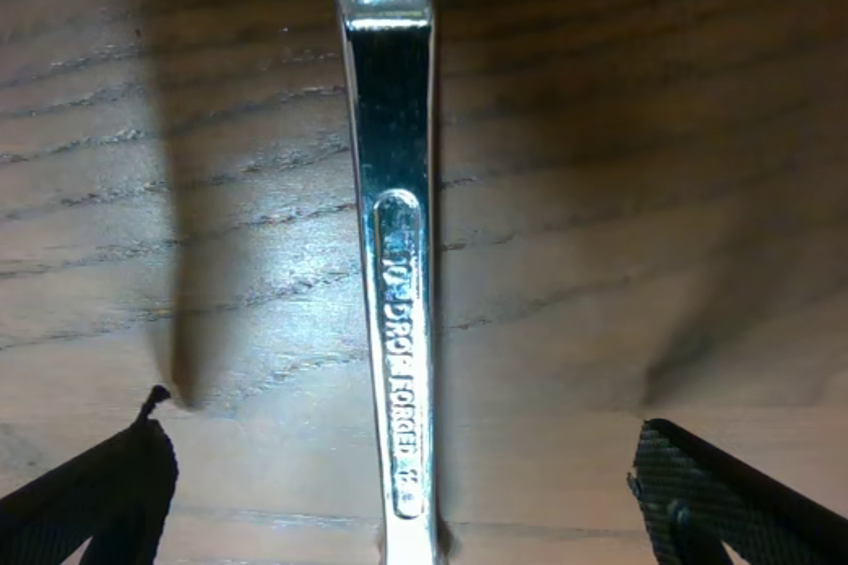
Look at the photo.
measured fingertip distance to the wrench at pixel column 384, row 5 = 74 mm
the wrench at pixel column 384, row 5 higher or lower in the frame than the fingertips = higher
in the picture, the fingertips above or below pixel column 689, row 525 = above
